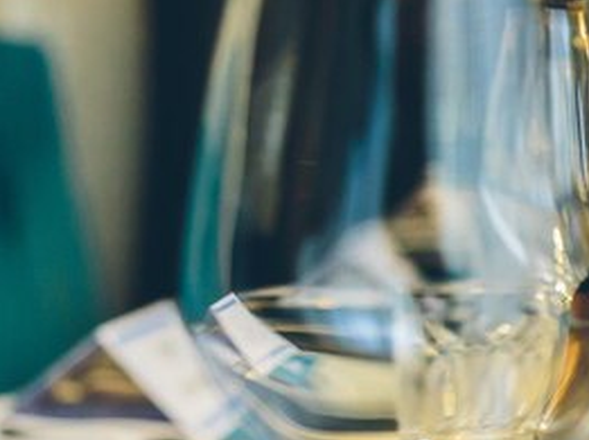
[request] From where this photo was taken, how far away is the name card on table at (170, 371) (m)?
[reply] 1.385 metres.
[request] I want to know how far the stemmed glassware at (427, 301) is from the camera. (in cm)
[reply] 66.8 centimetres.
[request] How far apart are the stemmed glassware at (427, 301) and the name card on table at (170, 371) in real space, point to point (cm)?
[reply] 72.8 centimetres.
